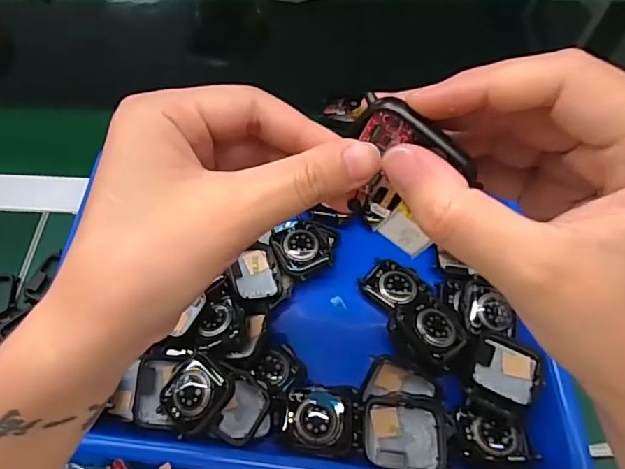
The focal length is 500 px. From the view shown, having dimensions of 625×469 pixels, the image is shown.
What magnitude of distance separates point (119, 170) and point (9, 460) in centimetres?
11.8

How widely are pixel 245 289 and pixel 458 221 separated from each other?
21.2 centimetres

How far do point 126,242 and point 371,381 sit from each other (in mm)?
211

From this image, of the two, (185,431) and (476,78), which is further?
(185,431)

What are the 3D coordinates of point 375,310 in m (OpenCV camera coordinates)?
(0.039, 0.051, 0.360)

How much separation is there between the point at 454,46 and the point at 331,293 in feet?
6.171

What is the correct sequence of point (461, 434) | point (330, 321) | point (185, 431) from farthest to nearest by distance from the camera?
1. point (330, 321)
2. point (461, 434)
3. point (185, 431)

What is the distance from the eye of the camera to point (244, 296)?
33.8 centimetres

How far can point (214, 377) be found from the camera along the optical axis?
0.287 m

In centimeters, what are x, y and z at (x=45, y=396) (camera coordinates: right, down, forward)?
(-8.8, 5.3, 15.6)

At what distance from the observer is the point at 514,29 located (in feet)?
6.553

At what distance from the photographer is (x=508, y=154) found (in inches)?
7.86

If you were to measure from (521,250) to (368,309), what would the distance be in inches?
8.30

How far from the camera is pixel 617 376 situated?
0.565 feet

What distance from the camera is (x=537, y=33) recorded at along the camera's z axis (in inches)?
70.75

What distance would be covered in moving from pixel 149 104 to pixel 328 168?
6.2 cm

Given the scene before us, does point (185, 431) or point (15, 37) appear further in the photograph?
point (15, 37)

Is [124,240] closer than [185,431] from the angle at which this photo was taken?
Yes

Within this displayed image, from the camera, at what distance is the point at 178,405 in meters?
0.287

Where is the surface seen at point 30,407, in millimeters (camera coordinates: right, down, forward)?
(-94, 58, 157)

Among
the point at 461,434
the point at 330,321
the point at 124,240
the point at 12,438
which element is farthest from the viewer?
the point at 330,321

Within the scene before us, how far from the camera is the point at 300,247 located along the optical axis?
1.168 ft

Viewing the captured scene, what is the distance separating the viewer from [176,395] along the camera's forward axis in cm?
28.8
